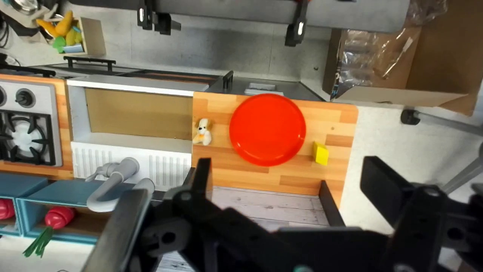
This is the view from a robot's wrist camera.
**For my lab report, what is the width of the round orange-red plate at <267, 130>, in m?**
0.184 m

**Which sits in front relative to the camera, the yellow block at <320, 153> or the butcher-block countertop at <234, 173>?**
the yellow block

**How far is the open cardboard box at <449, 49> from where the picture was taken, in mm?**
942 mm

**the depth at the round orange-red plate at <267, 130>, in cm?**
68.2 cm

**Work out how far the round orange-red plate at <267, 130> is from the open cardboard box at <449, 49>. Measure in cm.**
74.8 cm

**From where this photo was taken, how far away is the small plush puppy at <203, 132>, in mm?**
637 mm

